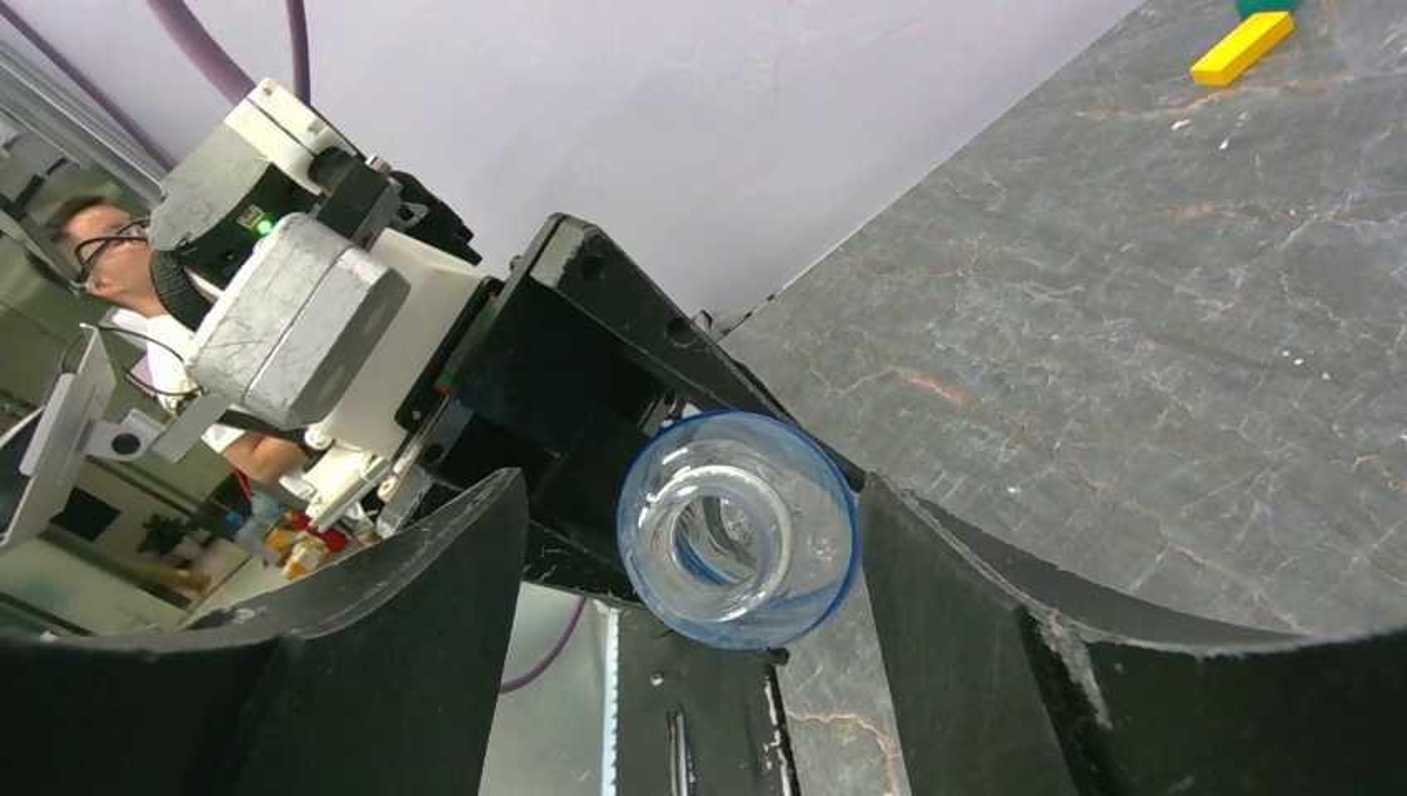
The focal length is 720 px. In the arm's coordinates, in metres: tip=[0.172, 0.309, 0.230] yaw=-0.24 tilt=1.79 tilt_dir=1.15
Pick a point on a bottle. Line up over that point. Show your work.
Bottle: pixel (749, 471)
Where the gripper would land: (785, 567)
Error right in the picture ≈ 0.006 m (as if seen from straight overhead; perspective puts the point's pixel left of the landing spot)
Error up in the picture ≈ 0.011 m
Picture right, in the arm's axes = (cos(yaw), sin(yaw)) = (cos(-0.24), sin(-0.24)) = (0.971, -0.238)
Picture up, in the arm's axes = (-sin(yaw), cos(yaw)) = (0.238, 0.971)
Move = error right · picture right + error up · picture up = 0.006 · (0.971, -0.238) + 0.011 · (0.238, 0.971) = (0.008, 0.009) m
New position = tip + move = (0.172, 0.309) + (0.008, 0.009) = (0.180, 0.318) m
Distance to move = √(0.008² + 0.009²) = 0.012 m
Lined up before moving (within 0.02 m)? 0.012 < 0.02, so yes
